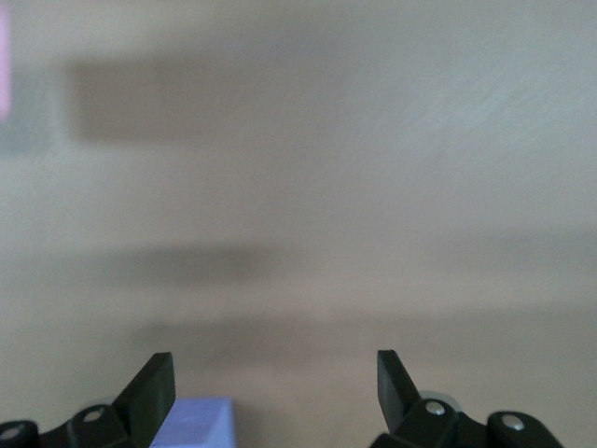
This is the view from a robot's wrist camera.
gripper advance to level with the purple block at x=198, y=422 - 4 inches
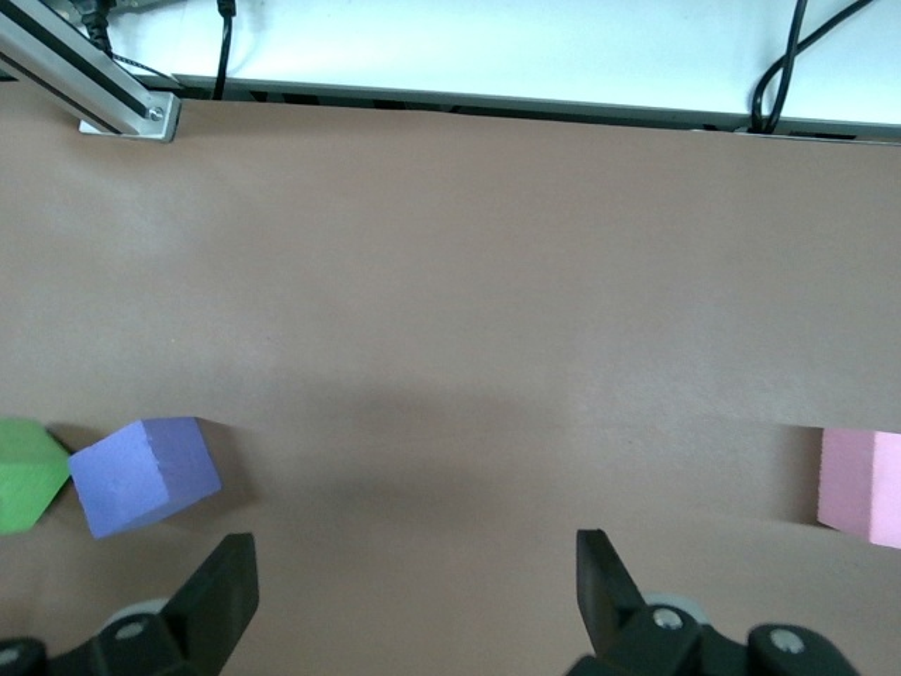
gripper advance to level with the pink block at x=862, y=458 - 5 inches
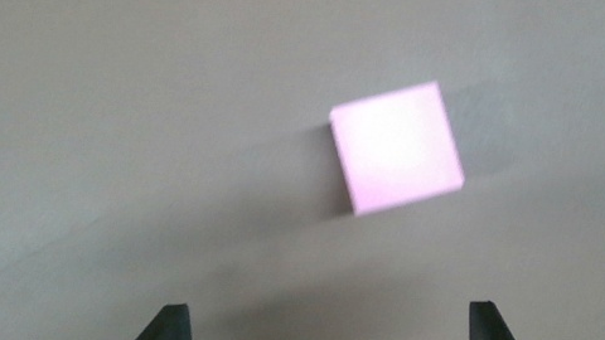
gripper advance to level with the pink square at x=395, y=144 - 4 inches
